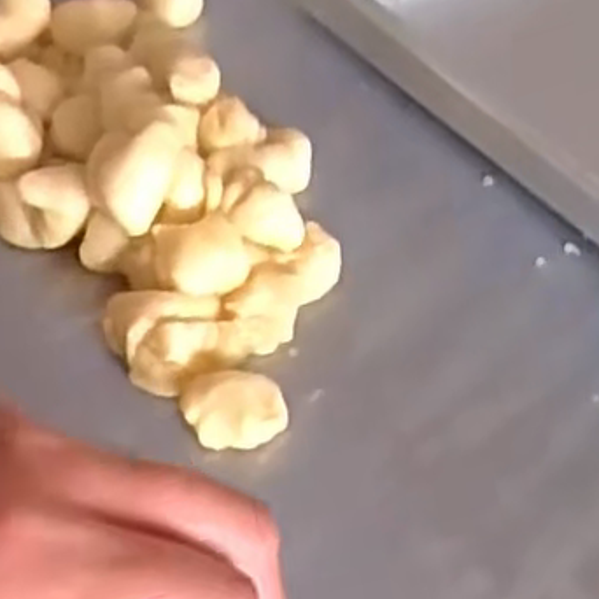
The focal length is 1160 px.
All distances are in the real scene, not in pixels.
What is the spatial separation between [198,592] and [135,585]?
14 mm

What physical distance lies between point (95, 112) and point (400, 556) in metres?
0.16

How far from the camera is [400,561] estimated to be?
0.29 m

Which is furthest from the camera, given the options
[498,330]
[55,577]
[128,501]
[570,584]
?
[498,330]

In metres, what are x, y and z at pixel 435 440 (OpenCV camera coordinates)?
(0.038, 0.039, 0.319)

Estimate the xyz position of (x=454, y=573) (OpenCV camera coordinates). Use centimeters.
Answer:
(4.0, 7.0, 29.4)

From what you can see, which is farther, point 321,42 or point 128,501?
point 321,42

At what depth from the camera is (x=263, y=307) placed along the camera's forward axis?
1.070ft

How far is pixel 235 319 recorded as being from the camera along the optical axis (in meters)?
0.33

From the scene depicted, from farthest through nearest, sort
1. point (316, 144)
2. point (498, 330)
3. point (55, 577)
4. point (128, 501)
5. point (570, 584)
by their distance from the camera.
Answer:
point (316, 144) → point (498, 330) → point (570, 584) → point (128, 501) → point (55, 577)

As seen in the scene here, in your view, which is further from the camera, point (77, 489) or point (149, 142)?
point (149, 142)

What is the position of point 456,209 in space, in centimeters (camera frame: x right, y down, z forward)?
(4.8, -2.8, 36.2)

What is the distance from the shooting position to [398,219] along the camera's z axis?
0.36 meters

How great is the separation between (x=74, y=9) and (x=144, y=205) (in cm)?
9.0

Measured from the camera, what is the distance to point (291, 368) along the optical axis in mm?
330

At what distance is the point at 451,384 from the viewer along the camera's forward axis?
330 mm

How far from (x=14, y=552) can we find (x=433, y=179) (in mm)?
204

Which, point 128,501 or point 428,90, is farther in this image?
point 428,90

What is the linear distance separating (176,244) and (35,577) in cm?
13.3

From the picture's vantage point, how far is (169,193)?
0.33 m

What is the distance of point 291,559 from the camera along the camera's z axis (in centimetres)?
29.5

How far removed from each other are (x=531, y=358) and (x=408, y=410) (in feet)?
0.13

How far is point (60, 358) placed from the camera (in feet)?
1.09
